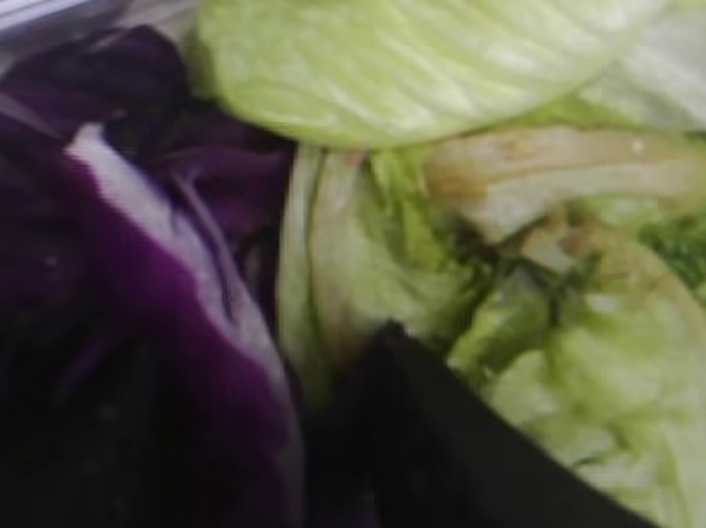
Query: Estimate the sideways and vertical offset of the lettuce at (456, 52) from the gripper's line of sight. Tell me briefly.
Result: Slide 25 millimetres to the right and 47 millimetres up.
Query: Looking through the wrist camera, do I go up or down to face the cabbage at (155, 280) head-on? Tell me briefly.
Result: Up, in the image.
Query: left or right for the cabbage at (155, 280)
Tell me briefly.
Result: I'm going with left.
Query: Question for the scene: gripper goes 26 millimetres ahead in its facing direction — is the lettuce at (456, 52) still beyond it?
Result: No
